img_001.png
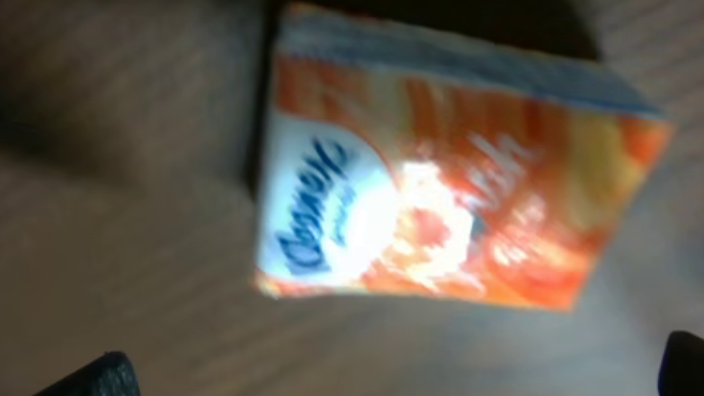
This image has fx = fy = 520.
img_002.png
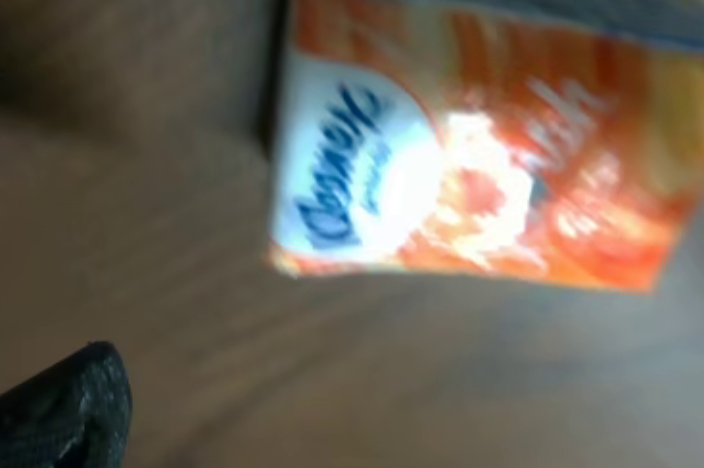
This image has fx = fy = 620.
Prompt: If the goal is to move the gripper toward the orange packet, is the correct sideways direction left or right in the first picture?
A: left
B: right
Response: B: right

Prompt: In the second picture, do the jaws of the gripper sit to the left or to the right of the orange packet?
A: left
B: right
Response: A: left

